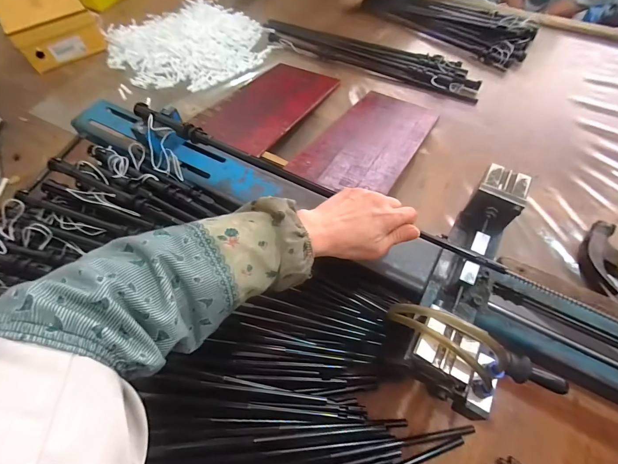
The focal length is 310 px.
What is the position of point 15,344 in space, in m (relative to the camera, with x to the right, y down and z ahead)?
(-0.162, 0.062, 0.175)

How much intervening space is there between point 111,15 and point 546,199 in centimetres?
128.8

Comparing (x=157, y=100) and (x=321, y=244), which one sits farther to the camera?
(x=157, y=100)

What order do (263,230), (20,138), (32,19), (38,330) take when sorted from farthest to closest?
(32,19) → (20,138) → (263,230) → (38,330)

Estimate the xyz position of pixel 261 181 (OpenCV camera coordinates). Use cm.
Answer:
(-7.5, -8.0, 49.4)

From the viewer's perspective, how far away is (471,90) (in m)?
0.719

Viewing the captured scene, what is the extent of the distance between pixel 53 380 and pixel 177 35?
0.937m

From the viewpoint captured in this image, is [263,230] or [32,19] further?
[32,19]

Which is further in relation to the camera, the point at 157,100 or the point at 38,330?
the point at 157,100

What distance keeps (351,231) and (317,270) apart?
0.527 ft

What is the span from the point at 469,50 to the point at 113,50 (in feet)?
3.103

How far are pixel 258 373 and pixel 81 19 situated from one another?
100.4 centimetres

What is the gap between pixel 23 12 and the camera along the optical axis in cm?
80.1

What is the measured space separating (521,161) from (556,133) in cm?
15.2

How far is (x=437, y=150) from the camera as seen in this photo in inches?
25.15

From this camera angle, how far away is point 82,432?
0.516 ft

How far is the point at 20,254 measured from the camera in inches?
16.55

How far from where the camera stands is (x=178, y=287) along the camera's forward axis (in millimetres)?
242

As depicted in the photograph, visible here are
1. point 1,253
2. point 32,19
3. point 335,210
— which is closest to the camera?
point 335,210

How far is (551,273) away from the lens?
0.500 meters

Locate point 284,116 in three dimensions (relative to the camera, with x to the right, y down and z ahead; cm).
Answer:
(-5.0, -24.1, 64.8)

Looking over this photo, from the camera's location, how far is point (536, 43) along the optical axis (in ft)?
2.554

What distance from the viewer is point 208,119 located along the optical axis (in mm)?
600
